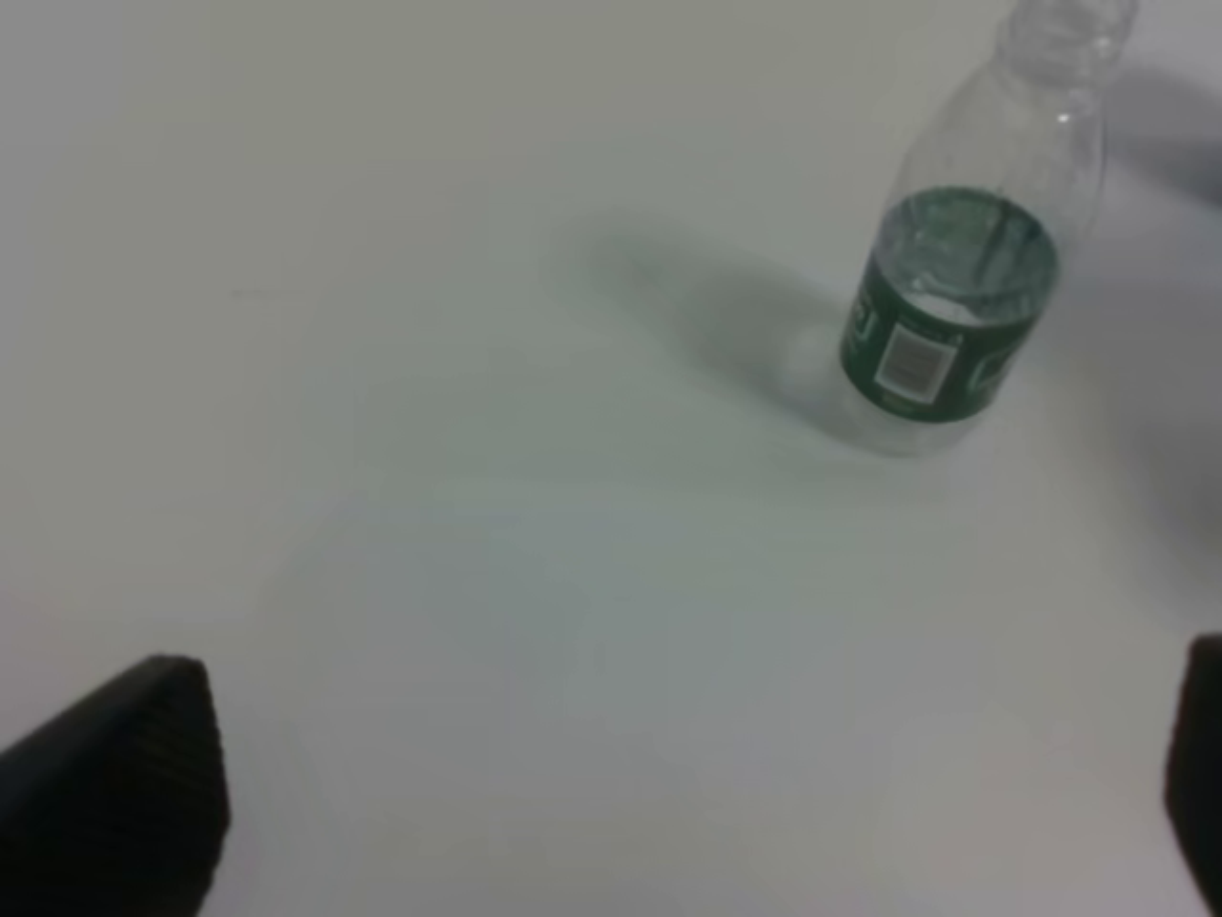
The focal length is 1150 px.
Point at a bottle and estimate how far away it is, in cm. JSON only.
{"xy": [990, 211], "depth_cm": 34.6}
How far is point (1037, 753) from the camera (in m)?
0.373
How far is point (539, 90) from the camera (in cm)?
53.7
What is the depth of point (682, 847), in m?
0.349
